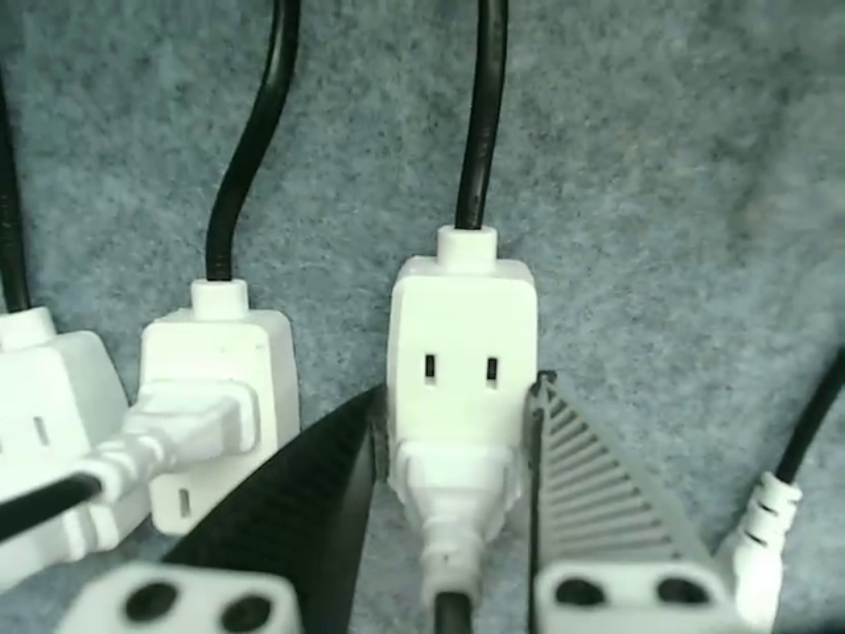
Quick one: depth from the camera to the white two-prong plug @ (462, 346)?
4.4 inches, roughly.
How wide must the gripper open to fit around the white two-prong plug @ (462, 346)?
Maybe 1.0 inches.
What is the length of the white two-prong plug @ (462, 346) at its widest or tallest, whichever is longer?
2.4 inches.
